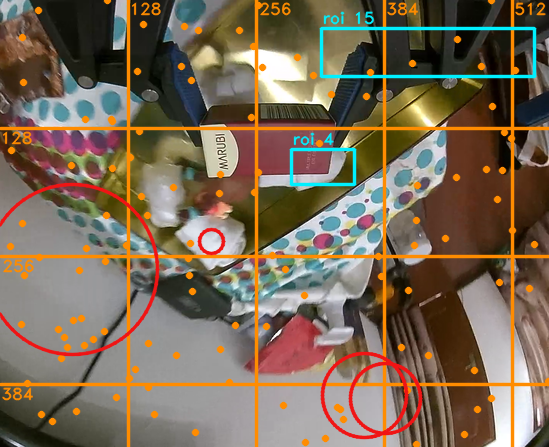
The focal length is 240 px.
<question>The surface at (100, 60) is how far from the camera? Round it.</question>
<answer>0.05 meters</answer>
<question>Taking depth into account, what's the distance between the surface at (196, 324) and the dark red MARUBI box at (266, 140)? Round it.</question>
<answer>0.43 meters</answer>
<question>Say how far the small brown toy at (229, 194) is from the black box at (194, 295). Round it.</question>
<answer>0.23 meters</answer>
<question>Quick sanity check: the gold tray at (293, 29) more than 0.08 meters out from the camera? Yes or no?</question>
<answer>yes</answer>
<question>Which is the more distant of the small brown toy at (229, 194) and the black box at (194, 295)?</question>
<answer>the black box</answer>
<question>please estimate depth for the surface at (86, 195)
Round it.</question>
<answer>0.23 meters</answer>
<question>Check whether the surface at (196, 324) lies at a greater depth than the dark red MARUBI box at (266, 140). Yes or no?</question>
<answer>yes</answer>
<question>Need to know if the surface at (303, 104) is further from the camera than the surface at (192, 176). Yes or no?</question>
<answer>no</answer>
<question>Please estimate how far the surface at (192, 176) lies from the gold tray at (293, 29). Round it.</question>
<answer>0.15 meters</answer>
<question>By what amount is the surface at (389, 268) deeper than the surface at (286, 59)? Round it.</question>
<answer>0.28 meters</answer>
